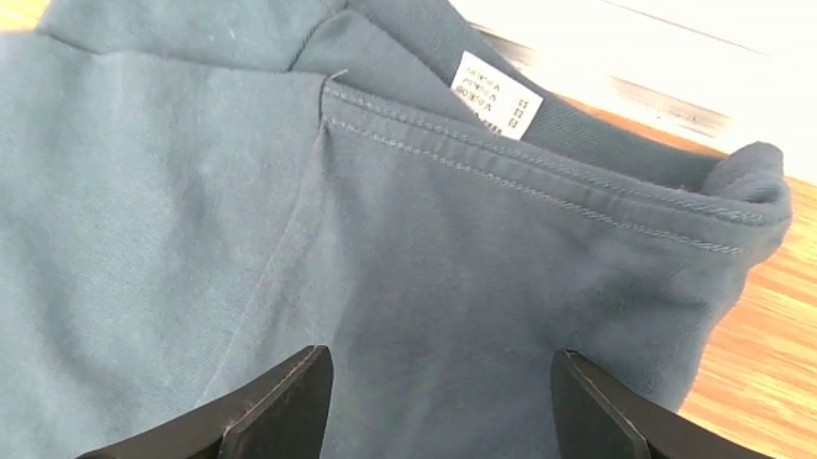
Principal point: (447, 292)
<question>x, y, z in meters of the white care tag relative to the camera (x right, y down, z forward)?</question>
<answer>0.014, -0.055, 0.162</answer>
